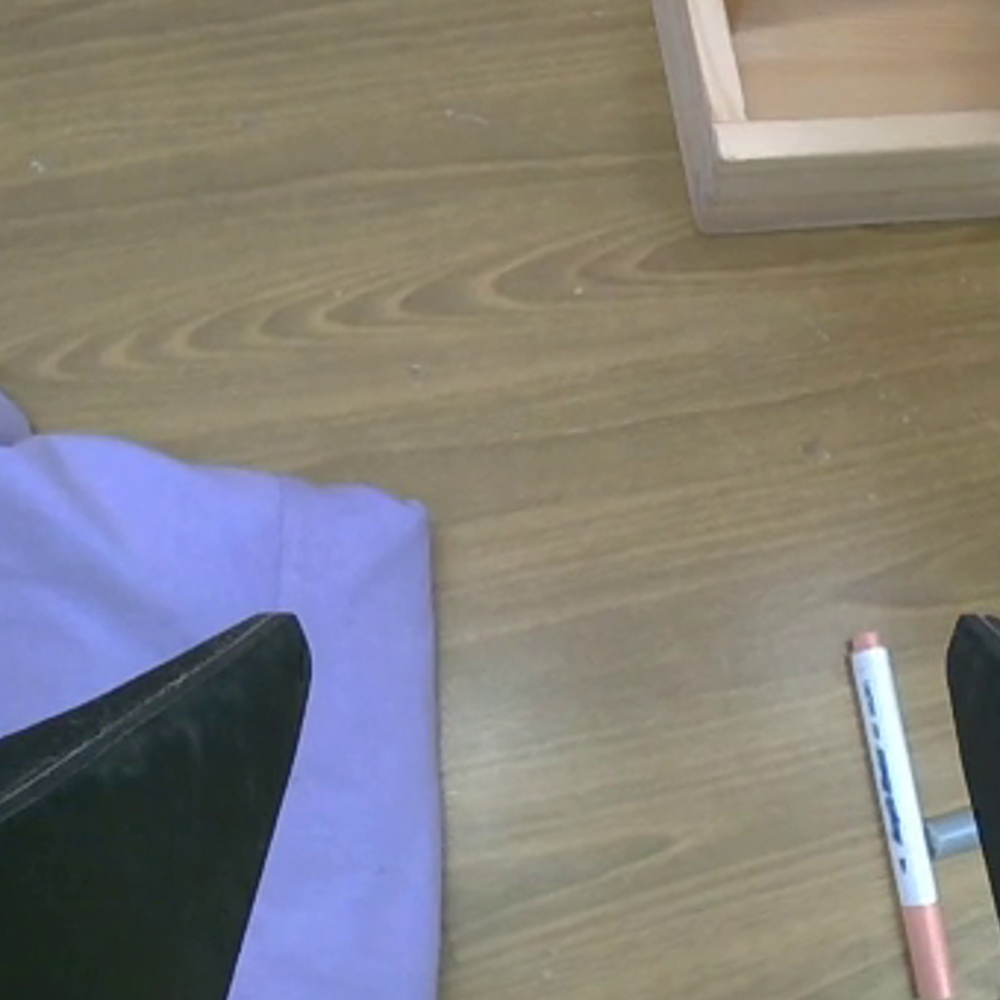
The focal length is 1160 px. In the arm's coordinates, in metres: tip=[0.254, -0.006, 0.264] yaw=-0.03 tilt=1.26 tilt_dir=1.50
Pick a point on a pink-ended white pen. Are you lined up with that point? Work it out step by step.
Pink-ended white pen: pixel (901, 813)
Spot straight below the gripper: (552, 834)
Offset right in the image: about 0.116 m
Offset up in the image: about 0.007 m
Image right, in the arm's axes = (cos(yaw), sin(yaw)) = (cos(-0.03), sin(-0.03)) = (1.000, -0.030)
Image up, in the arm's axes = (-sin(yaw), cos(yaw)) = (0.030, 1.000)
Move = offset right * image right + offset up * image up = 0.116 * (1.000, -0.030) + 0.007 * (0.030, 1.000) = (0.116, 0.004) m
Goal = tip + move = (0.254, -0.006) + (0.116, 0.004) = (0.370, -0.002) m
Length of the move = sqrt(0.116^2 + 0.004^2) = 0.116 m
Lined up (within 0.02 m)? 0.116 >= 0.02, so no
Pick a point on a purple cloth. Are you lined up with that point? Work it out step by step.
Purple cloth: pixel (77, 660)
Spot straight below the gripper: (552, 834)
Offset right in the image: about -0.145 m
Offset up in the image: about 0.045 m
Image right, in the arm's axes = (cos(yaw), sin(yaw)) = (cos(-0.03), sin(-0.03)) = (1.000, -0.030)
Image up, in the arm's axes = (-sin(yaw), cos(yaw)) = (0.030, 1.000)
Move = offset right * image right + offset up * image up = -0.145 * (1.000, -0.030) + 0.045 * (0.030, 1.000) = (-0.144, 0.049) m
Goal = tip + move = (0.254, -0.006) + (-0.144, 0.049) = (0.110, 0.043) m
Length of the move = sqrt((-0.144)^2 + 0.049^2) = 0.152 m
Lined up (within 0.02 m)? 0.152 >= 0.02, so no
